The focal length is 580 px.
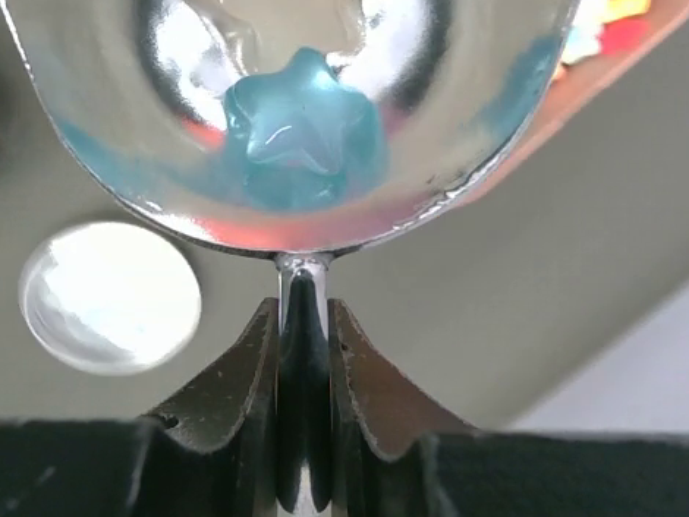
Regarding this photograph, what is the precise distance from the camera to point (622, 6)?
0.271 metres

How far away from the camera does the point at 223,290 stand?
0.319 meters

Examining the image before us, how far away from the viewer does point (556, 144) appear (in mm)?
334

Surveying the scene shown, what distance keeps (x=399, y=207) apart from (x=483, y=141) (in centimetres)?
1.5

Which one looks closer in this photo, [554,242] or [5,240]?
[5,240]

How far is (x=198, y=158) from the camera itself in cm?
7.8

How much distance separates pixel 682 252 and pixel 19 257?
0.417m

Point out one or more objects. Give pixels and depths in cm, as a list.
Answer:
- blue star candy [298, 135]: 7.7 cm
- lid [110, 296]: 29.8 cm

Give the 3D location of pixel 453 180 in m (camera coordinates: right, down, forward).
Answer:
(0.015, -0.011, 0.079)

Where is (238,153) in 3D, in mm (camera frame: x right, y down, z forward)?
(-15, -14, 78)

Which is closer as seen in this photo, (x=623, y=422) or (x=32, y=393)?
(x=32, y=393)

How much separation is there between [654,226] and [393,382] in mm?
355

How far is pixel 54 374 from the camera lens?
31.6 cm

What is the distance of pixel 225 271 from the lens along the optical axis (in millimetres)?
314

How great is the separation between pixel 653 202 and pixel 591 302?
0.256 ft

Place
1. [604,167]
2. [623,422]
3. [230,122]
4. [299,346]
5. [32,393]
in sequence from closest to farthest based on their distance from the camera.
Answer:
[230,122], [299,346], [32,393], [604,167], [623,422]

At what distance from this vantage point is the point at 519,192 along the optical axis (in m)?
0.343

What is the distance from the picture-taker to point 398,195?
0.078m
